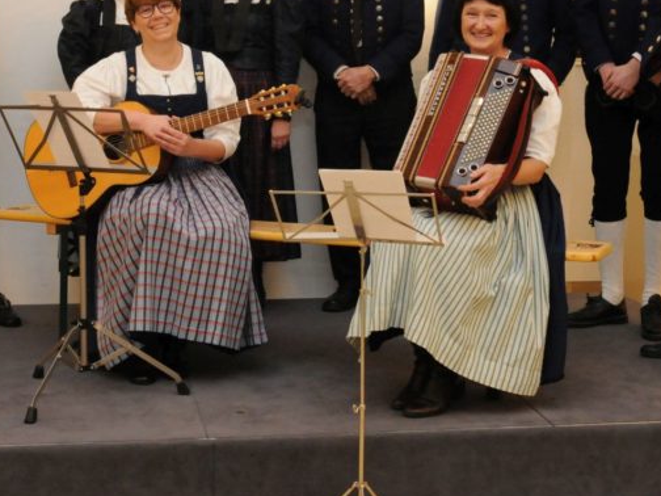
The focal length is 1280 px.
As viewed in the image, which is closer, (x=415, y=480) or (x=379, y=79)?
(x=415, y=480)

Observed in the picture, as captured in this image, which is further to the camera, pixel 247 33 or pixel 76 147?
pixel 247 33

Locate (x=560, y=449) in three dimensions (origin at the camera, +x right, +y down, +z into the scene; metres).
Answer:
(0.63, 0.55, 3.53)

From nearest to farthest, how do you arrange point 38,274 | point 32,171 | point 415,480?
point 415,480
point 32,171
point 38,274

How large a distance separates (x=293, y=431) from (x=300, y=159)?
6.70 ft

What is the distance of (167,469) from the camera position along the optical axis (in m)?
3.34

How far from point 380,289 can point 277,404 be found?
443 mm

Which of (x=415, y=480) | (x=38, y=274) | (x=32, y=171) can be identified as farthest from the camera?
(x=38, y=274)

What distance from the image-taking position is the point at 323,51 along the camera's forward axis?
486cm

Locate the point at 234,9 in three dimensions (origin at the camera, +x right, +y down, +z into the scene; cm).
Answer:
(-36, -90, 479)

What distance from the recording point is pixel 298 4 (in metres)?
4.85

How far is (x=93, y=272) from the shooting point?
14.3 feet

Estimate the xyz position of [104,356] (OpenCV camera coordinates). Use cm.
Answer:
(-69, 33, 389)

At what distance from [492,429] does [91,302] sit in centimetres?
167

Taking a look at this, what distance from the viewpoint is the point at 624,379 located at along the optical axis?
401 cm

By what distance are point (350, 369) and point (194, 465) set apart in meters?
0.87

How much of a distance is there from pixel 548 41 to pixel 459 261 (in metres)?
1.56

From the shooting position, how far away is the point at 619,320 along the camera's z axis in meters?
4.82

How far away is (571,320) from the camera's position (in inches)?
187

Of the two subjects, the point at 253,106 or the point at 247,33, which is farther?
the point at 247,33

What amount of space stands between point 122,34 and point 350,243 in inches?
70.7

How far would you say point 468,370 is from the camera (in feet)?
11.8

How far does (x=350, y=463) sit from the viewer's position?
3.43 metres
